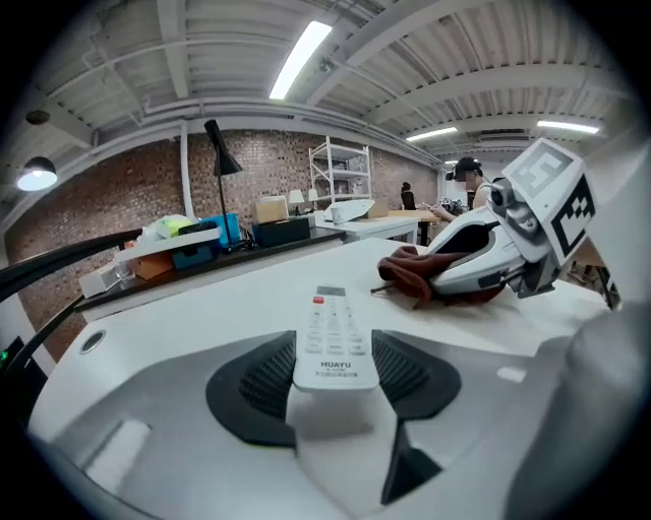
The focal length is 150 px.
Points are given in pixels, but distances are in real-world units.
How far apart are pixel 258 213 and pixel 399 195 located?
4.71m

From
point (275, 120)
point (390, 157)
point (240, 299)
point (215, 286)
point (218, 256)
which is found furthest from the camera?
point (390, 157)

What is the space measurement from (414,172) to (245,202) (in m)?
5.21

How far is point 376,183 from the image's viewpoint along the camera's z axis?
367.9 centimetres

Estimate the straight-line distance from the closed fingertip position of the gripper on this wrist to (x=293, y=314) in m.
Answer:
0.09

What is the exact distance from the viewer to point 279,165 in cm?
239.5

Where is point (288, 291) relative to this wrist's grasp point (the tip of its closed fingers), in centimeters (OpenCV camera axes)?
(-7.0, 0.0, 12.0)

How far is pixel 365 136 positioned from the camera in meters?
3.14

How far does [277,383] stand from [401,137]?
5335 millimetres

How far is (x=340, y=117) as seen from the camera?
2288 millimetres

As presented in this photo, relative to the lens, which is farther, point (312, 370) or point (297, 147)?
point (297, 147)

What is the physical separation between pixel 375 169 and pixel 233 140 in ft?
10.66

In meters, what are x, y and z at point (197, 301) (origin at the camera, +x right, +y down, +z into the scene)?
(-0.220, 0.074, 0.209)

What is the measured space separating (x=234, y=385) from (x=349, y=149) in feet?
10.09

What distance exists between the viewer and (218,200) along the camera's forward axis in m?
2.04

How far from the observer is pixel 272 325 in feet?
0.53

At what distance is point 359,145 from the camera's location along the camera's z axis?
3.17 m

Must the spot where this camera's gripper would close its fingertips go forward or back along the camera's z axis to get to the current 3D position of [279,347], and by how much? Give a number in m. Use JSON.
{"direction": "back", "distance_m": 0.039}

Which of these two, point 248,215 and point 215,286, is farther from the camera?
point 248,215

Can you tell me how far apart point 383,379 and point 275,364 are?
64 millimetres

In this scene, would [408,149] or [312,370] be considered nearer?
[312,370]

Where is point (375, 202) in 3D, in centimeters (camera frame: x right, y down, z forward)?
(33.8, -39.0, 103.5)

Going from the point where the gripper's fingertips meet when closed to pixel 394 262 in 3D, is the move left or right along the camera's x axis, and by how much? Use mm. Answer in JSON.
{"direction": "right", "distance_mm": 77}

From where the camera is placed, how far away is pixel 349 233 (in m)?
0.68

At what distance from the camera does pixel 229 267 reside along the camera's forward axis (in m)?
0.46

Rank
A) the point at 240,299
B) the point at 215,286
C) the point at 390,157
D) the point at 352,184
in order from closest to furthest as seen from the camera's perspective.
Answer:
the point at 240,299, the point at 215,286, the point at 352,184, the point at 390,157

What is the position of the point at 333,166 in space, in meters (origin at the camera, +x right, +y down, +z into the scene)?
(0.101, -1.918, 2.946)
